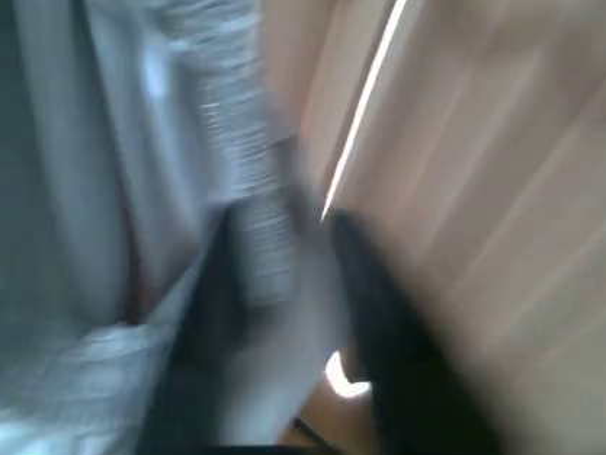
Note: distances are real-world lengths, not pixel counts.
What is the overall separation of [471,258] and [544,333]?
6.72 inches

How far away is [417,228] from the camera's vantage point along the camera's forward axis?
87.2 centimetres

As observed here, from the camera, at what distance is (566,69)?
62.3cm

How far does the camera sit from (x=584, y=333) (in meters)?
0.785

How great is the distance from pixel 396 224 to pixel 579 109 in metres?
0.343

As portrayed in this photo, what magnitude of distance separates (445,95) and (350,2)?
0.194 m

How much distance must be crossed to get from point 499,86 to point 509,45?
0.055 m

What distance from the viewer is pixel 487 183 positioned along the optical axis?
29.80 inches

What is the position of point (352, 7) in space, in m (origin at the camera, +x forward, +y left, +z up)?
(0.711, -0.072, 0.321)

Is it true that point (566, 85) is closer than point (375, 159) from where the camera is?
Yes

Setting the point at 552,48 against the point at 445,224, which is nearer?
the point at 552,48

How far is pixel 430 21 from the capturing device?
0.673 metres

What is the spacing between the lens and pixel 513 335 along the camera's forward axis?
871 mm

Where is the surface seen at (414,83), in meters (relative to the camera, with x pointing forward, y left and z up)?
(0.733, -0.166, 0.214)

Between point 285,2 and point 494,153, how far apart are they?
0.395 metres

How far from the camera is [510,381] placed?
3.031 feet

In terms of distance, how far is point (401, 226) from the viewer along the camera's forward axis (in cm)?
88.9

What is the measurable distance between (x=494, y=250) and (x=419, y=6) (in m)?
0.398

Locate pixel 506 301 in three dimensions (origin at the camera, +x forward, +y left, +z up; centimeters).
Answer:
(84.4, -34.6, -12.8)

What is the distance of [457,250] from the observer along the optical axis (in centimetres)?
84.9
